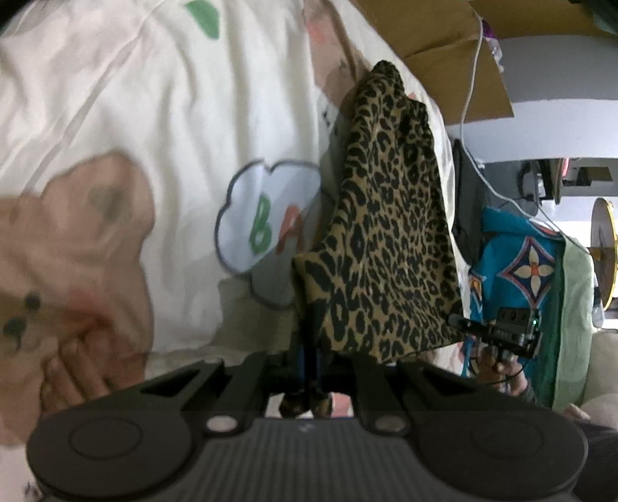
In this image, the depth of point (341, 139) is roughly 10 inches.
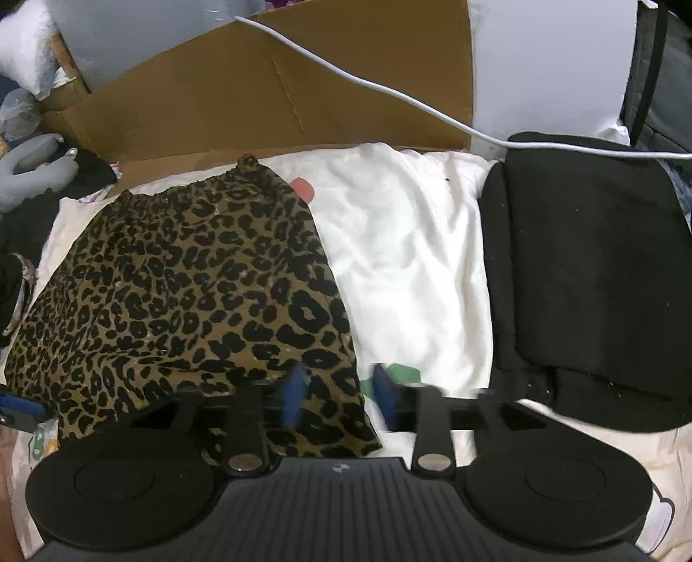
In this image, the depth of point (95, 234) is roughly 15 inches.
